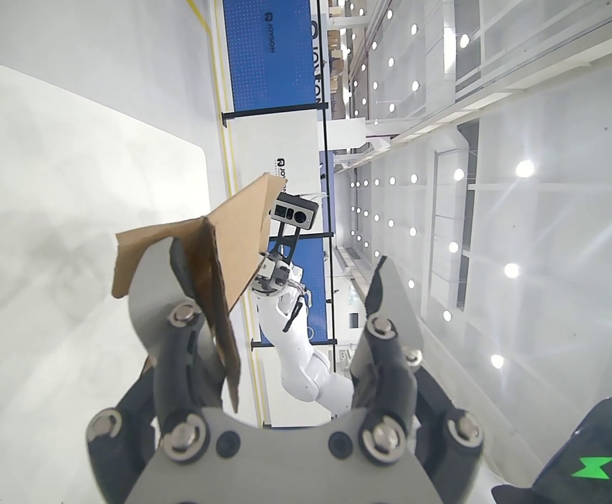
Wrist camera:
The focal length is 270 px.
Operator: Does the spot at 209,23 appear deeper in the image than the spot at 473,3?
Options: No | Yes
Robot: No
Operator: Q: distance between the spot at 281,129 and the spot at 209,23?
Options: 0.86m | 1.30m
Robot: 1.30m
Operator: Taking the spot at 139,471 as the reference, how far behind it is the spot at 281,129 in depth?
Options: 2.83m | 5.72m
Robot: 2.83m
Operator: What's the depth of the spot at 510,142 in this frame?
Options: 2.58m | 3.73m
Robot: 3.73m
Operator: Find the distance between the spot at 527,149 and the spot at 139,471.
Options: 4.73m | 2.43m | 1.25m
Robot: 4.73m
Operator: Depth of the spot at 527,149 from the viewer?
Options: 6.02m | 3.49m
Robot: 3.49m
